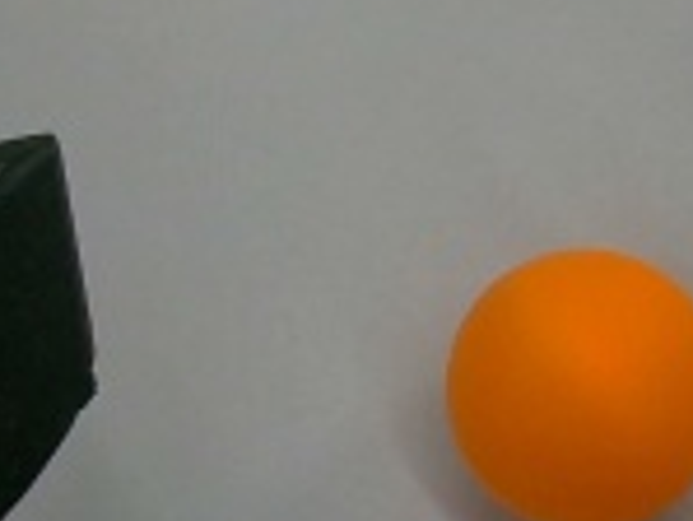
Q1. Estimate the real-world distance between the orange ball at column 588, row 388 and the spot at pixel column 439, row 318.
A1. Roughly 1.9 in in a straight line.

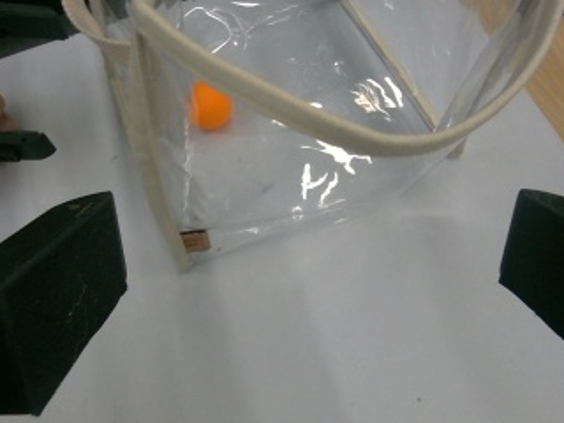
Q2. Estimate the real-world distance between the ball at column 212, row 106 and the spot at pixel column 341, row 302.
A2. Roughly 7.6 in in a straight line.

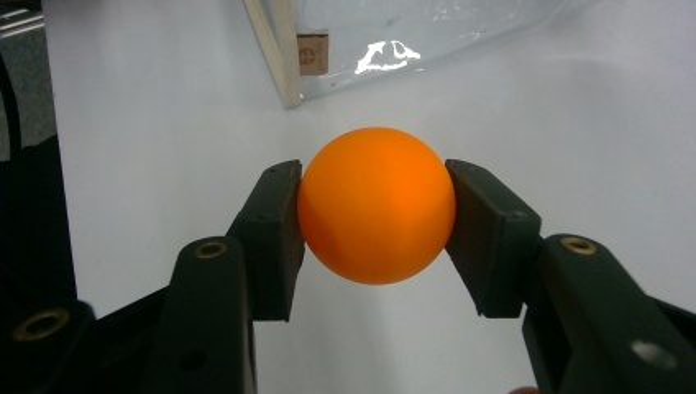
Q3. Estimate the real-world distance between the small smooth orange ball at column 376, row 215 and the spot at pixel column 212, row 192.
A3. Roughly 6.9 in in a straight line.

